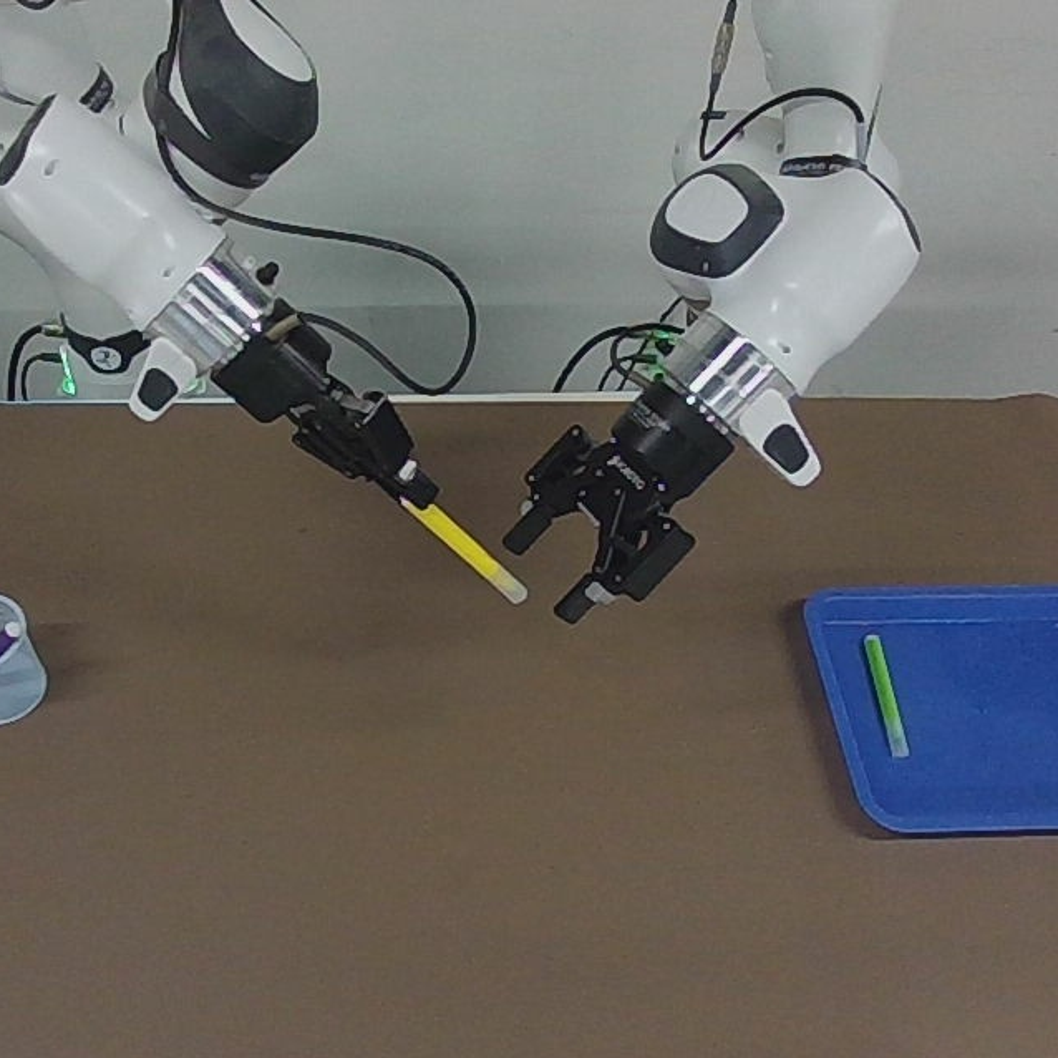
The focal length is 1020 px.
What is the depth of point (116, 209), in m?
0.618
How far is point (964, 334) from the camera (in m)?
2.030
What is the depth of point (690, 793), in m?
0.949
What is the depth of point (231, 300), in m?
0.655
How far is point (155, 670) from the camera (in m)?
1.016
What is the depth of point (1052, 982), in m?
0.854
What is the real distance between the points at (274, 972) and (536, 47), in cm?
136.3
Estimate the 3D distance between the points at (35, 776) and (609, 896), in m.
0.535
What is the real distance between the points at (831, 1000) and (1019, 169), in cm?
154.3
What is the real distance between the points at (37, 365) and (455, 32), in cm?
78.2
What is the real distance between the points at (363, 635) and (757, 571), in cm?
43.0
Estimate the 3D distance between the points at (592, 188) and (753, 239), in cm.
115.5
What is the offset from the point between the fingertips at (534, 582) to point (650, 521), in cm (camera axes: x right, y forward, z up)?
7.7, -4.3, 4.2
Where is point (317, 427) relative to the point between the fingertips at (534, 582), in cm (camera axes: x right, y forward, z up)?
-15.6, -4.4, 10.8
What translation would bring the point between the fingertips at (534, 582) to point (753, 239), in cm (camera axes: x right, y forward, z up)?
13.6, -8.4, 22.5
